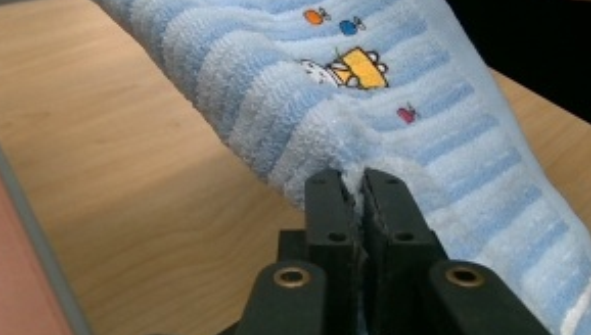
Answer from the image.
* **the point at (x=117, y=195) depth (from camera) (inches):** 11.3
* **the point at (x=438, y=268) depth (inches):** 2.8
* **Distance (the point at (x=389, y=280), the point at (x=438, y=268)) (inches):** 0.4
* **the point at (x=389, y=280) range from camera (inches):** 3.0
* **camera depth of the point at (x=332, y=256) (inches):** 3.0
* **sensor-to-point at (x=444, y=311) distance (inches):** 2.5
